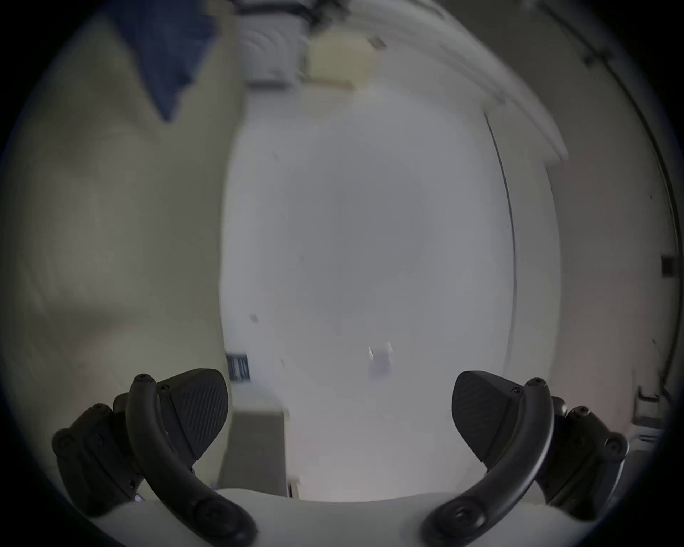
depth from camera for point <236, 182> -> approximately 100.2 centimeters
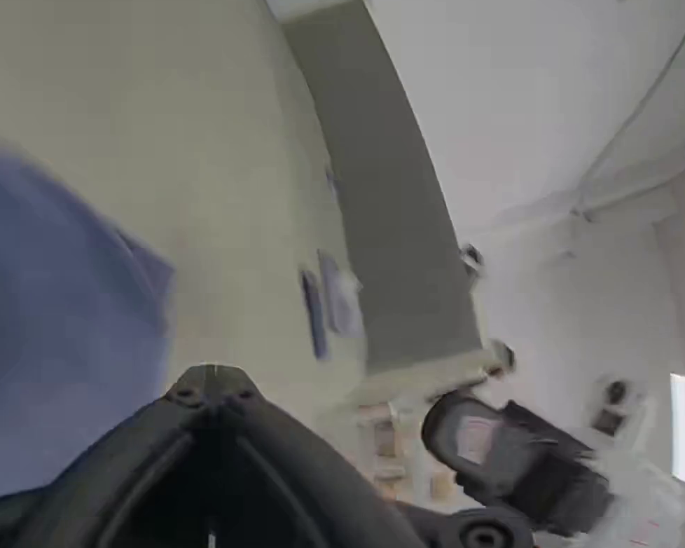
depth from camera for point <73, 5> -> approximately 20.3 centimeters
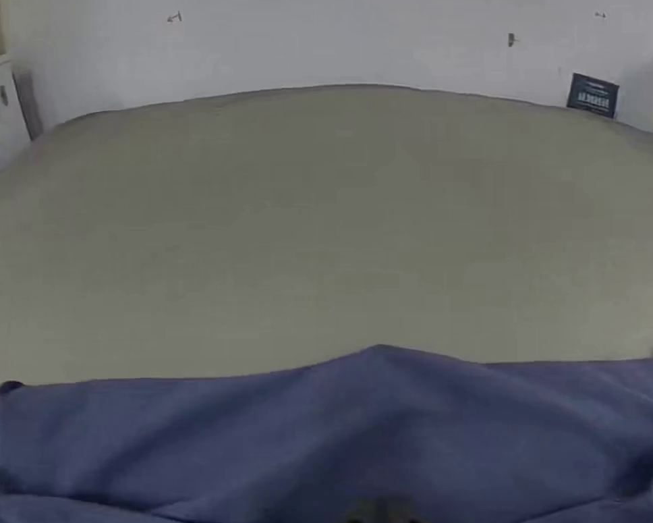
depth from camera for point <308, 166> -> approximately 53.2 centimeters
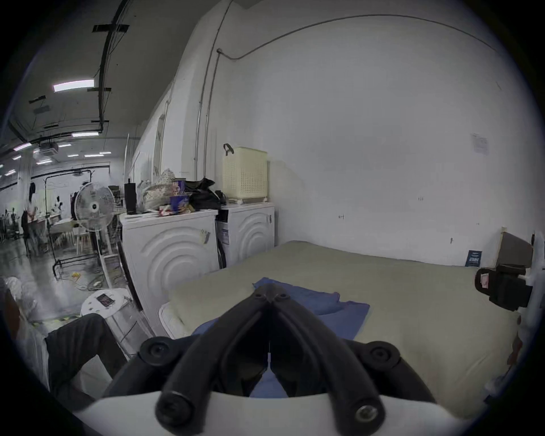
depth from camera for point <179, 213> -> approximately 79.3 centimeters
